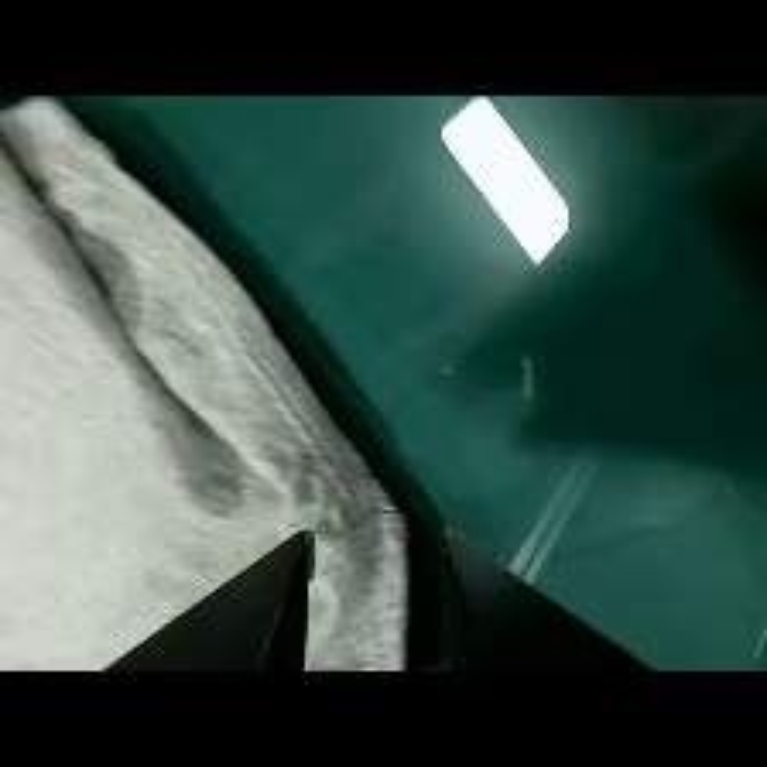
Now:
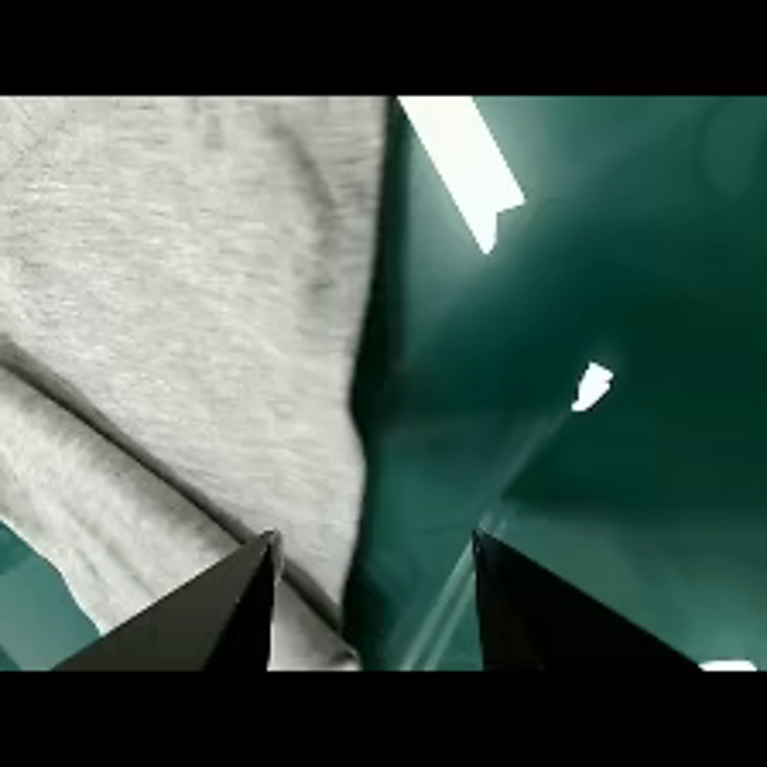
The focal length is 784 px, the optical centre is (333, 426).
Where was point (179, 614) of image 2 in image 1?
on the gripper
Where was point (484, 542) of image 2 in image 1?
on the gripper
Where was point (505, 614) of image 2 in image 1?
on the gripper
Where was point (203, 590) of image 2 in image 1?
on the gripper
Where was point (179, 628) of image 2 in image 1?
on the gripper
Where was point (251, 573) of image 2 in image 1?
on the gripper
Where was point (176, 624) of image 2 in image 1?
on the gripper
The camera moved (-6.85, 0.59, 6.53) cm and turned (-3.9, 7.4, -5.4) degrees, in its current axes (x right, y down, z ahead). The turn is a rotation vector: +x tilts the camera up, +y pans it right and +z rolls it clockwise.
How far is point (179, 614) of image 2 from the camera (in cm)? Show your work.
In image 1: it moves with the camera, so can't triangulate
Depth ≈ 12.2 cm
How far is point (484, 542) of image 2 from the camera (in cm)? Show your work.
In image 1: it moves with the camera, so can't triangulate
Depth ≈ 15.7 cm
